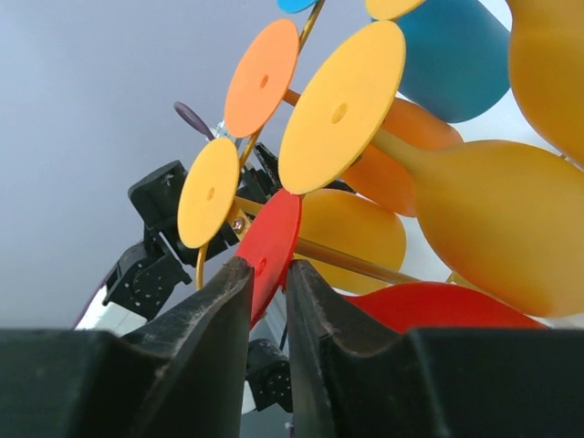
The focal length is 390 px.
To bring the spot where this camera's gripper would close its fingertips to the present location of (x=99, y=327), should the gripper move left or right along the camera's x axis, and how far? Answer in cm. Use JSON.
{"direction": "left", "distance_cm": 19.9}

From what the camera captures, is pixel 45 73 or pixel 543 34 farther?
pixel 45 73

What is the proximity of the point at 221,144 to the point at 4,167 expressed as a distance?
20.37 inches

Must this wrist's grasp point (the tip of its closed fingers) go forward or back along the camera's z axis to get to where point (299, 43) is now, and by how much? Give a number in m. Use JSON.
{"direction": "forward", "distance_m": 0.062}

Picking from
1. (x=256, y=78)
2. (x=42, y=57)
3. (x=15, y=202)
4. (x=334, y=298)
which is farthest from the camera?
(x=15, y=202)

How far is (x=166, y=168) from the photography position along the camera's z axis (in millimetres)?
431

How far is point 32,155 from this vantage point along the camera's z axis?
589 millimetres

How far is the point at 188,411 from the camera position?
0.06 metres

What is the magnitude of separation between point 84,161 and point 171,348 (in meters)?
0.67

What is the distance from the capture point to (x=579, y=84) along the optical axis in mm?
168

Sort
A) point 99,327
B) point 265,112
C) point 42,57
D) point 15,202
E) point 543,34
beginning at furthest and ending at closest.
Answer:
point 15,202 > point 42,57 > point 99,327 > point 265,112 > point 543,34

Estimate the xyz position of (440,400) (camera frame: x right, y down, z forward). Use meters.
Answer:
(0.012, 0.014, 0.031)

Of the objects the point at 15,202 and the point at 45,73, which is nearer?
the point at 45,73

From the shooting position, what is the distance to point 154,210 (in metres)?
0.43

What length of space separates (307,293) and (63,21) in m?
0.62

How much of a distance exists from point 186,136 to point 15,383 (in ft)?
2.19

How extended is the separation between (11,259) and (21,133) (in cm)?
21.7

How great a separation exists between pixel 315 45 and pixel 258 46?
1.562 ft

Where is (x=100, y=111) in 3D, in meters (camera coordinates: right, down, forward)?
(-0.299, -0.168, 0.600)

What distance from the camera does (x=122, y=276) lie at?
0.41m

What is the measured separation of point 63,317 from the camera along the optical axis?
0.71 m

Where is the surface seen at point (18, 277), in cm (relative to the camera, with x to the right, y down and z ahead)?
(-47.0, 10.1, 65.2)

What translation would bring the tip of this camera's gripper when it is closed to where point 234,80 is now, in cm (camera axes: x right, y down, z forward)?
(-3.0, -11.2, 11.7)

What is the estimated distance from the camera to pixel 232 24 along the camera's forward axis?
2.029ft

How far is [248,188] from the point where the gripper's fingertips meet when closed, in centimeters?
30.6

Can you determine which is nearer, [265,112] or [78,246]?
[265,112]

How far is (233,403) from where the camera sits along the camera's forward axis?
9.5cm
